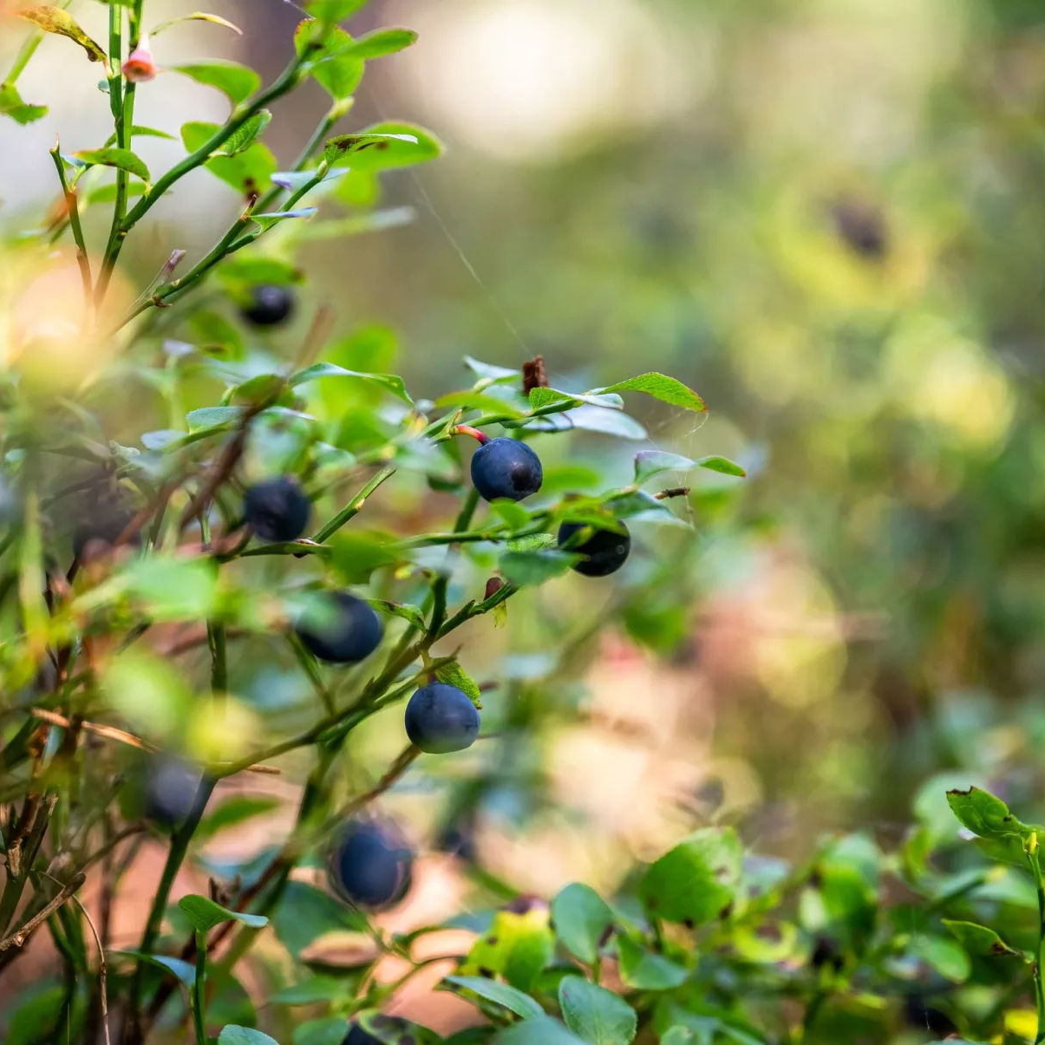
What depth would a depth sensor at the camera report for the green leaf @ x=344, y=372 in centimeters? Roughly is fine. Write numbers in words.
sixteen centimetres
